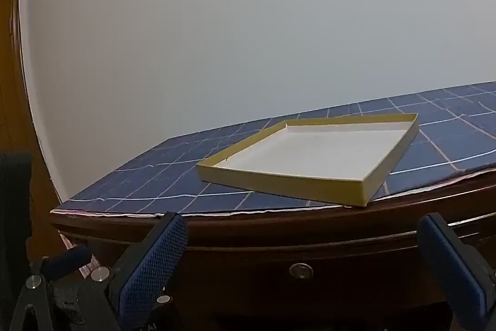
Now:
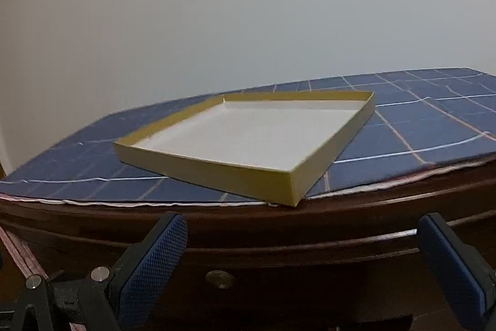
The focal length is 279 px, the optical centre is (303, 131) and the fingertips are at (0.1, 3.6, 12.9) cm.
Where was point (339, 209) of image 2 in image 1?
[397, 207]
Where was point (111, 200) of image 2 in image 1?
[206, 211]
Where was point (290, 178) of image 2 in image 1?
[362, 185]
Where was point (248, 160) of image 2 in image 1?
[324, 173]
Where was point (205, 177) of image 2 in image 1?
[289, 189]
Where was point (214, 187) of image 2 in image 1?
[297, 196]
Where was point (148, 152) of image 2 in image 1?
[232, 171]
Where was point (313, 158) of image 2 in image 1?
[376, 170]
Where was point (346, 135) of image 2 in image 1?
[398, 151]
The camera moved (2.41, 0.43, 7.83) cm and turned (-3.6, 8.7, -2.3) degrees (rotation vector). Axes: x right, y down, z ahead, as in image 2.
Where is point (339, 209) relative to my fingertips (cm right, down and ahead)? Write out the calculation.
Same point in image 1: (397, 207)
Lens distortion: too large to triangulate
Estimated depth ≈ 21.2 cm
Right of the camera ≈ 2.8 cm
Down from the camera ≈ 6.2 cm
From the fingertips = (right, down, depth) − fingertips = (2.8, 6.2, 21.2) − (0.1, 3.6, 12.9) = (2.7, 2.6, 8.3) cm
Between the fingers? no
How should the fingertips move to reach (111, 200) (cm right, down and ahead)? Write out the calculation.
Same point in image 1: (206, 211)
Lens distortion: too large to triangulate
Estimated depth ≈ 23.2 cm
Right of the camera ≈ -19.8 cm
Down from the camera ≈ 7.2 cm
From the fingertips = (right, down, depth) − fingertips = (-19.8, 7.2, 23.2) − (0.1, 3.6, 12.9) = (-19.9, 3.6, 10.3) cm
Between the fingers? no
